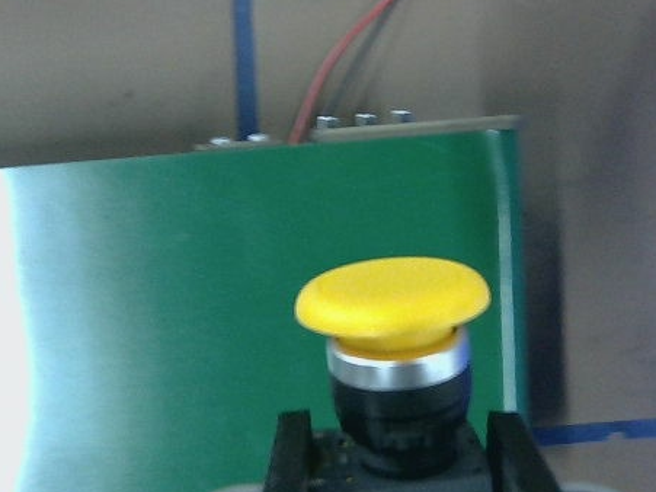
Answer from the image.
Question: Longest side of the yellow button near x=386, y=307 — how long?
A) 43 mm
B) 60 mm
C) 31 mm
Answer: A

